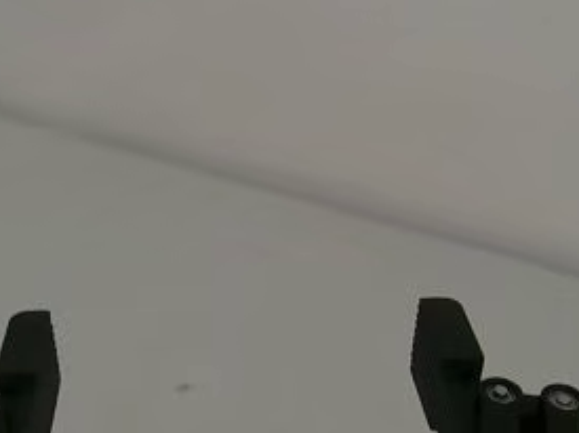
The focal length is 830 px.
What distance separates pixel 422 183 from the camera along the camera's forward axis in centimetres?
40.3

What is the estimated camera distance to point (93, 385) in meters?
0.310

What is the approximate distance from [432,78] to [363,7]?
0.044m

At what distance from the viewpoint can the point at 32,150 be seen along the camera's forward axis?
43.2cm

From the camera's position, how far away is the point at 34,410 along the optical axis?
0.147 metres

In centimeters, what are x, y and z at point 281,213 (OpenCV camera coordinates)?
(-0.5, -0.2, 41.3)

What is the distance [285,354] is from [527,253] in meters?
0.136

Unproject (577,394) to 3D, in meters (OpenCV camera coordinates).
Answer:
(0.051, 0.032, 0.151)

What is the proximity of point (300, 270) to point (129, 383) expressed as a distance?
101 millimetres

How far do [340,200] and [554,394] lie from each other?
0.275 meters

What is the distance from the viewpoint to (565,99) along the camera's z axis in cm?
35.8

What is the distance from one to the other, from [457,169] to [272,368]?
13.4cm

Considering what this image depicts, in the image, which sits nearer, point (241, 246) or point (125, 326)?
point (125, 326)

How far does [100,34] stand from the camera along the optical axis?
16.32 inches

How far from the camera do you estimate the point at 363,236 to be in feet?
1.328

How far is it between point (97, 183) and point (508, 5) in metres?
0.210

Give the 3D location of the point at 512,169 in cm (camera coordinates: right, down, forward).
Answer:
(9.9, -2.1, 38.3)

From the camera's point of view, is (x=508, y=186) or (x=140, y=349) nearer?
(x=140, y=349)

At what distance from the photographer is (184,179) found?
0.426 m

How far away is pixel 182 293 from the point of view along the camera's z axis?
1.172 feet
